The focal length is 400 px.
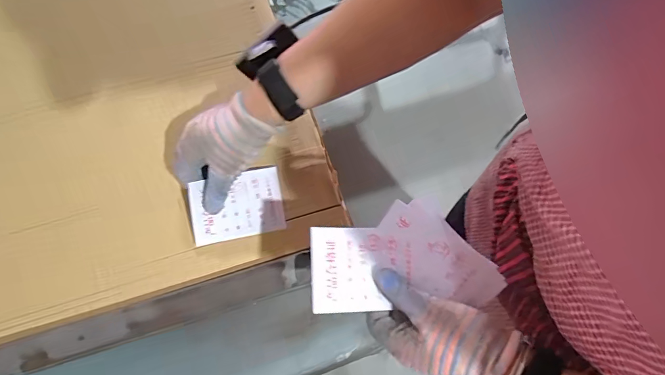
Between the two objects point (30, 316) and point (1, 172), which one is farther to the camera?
point (1, 172)

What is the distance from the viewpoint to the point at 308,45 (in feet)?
1.242

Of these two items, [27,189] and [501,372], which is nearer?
[501,372]

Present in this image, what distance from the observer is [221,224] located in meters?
0.464

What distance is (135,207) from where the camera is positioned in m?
0.637

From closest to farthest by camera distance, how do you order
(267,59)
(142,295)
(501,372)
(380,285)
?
(501,372)
(380,285)
(267,59)
(142,295)

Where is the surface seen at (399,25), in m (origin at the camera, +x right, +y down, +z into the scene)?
(0.060, -0.146, 0.358)

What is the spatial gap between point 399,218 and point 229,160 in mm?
181

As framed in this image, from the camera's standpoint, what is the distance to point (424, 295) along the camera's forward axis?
35.2 cm

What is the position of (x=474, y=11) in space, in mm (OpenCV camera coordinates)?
(128, -159, 359)

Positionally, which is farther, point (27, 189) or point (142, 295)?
point (27, 189)

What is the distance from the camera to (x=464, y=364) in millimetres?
323

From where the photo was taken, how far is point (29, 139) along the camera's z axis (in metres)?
0.536

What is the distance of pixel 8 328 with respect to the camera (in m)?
0.438

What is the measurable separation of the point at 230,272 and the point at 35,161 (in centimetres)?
34.0

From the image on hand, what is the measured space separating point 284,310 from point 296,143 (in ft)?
0.712

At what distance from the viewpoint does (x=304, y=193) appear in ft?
1.605

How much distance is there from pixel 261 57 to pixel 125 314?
313mm

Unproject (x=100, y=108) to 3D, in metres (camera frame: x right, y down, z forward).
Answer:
(-0.320, -0.109, 0.547)

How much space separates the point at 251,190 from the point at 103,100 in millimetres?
257

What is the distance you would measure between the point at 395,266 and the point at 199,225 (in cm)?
22.8

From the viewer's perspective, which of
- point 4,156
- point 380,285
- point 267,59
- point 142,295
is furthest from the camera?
point 4,156

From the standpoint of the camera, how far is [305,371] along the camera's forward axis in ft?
1.626
